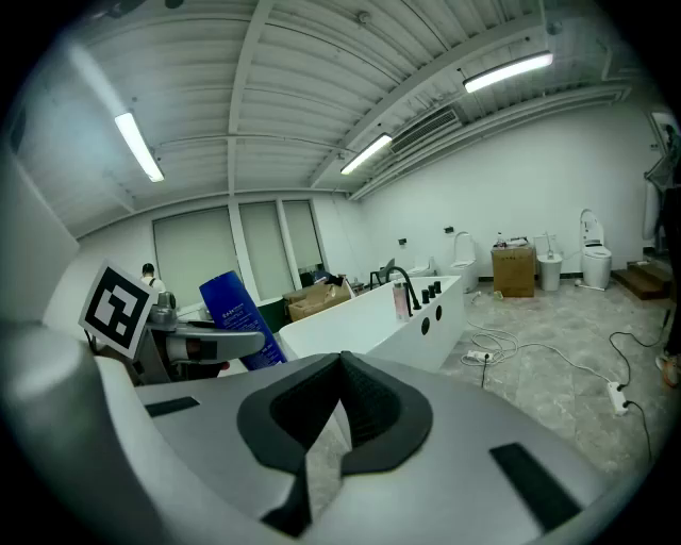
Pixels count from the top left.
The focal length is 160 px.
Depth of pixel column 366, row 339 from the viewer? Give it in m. About 1.453 metres from the camera.
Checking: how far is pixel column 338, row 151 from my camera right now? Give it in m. Roughly 2.125 metres from the viewpoint.
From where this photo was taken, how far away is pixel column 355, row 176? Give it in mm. Around 3485 millimetres.
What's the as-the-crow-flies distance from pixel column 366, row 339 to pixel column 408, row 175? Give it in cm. About 334.8 centimetres apart.
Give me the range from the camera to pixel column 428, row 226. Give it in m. About 2.985 metres.
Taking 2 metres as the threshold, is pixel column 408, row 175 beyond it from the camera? Yes.
